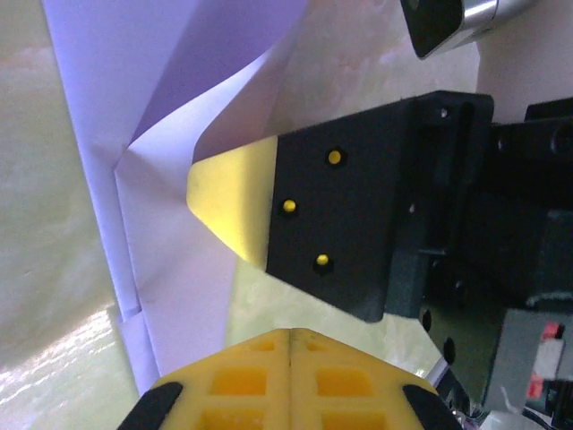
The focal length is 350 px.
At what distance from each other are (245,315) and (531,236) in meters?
0.106

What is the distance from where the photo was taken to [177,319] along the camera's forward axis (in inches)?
4.81

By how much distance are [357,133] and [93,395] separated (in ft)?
0.356

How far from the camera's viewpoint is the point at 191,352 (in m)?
0.128

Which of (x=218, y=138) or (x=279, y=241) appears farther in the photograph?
(x=218, y=138)

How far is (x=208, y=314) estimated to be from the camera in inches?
5.14

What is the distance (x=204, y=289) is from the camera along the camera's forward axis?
0.128m

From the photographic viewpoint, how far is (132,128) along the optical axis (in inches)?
4.05

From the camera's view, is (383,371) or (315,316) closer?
(383,371)

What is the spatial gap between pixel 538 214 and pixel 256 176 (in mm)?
62

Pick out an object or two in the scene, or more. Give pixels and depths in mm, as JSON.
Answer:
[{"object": "paper plane", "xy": [161, 134], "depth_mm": 109}]

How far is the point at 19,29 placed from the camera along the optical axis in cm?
8.2

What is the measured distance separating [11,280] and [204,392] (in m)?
0.063

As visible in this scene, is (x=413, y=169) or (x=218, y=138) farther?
(x=218, y=138)

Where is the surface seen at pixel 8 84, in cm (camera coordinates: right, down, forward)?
(-6.6, -3.1, 8.2)

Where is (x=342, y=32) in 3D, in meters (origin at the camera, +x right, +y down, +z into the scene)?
(0.025, -0.083, 0.159)

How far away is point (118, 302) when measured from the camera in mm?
107

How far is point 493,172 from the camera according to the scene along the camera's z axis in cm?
8.9
